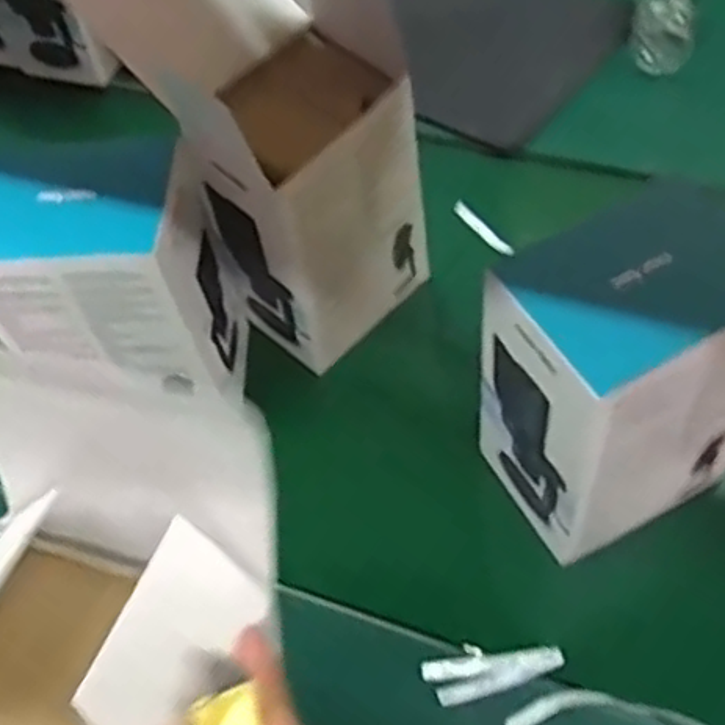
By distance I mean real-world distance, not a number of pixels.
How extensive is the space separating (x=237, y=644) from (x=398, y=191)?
16.96 inches

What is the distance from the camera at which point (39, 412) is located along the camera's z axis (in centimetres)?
41.8

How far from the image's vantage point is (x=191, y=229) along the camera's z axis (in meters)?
0.670

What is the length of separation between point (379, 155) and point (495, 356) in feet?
0.614

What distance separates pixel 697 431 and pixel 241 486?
340mm

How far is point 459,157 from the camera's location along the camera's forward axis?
905 mm

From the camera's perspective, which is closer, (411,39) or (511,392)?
(511,392)

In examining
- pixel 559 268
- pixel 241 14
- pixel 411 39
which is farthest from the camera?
pixel 411 39

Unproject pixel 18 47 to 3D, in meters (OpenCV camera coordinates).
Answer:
(-0.419, -0.383, 1.078)

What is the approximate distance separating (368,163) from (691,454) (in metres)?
0.314

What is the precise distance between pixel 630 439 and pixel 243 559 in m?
0.261

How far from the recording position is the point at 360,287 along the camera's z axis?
780 mm

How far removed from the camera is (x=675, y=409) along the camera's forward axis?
1.824 feet

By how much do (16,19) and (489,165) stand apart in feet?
1.938

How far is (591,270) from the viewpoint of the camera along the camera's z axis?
1.786 ft

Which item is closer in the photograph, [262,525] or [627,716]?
[262,525]

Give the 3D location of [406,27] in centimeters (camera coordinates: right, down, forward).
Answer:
(4.5, -34.4, 91.9)

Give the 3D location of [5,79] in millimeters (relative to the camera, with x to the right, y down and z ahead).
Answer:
(-491, -390, 1221)

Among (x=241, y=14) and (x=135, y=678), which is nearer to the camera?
(x=135, y=678)

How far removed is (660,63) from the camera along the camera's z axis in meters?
0.950

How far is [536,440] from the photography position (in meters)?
0.603

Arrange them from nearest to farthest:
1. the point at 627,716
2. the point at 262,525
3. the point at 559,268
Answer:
the point at 262,525, the point at 559,268, the point at 627,716

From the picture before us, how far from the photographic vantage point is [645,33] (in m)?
0.948
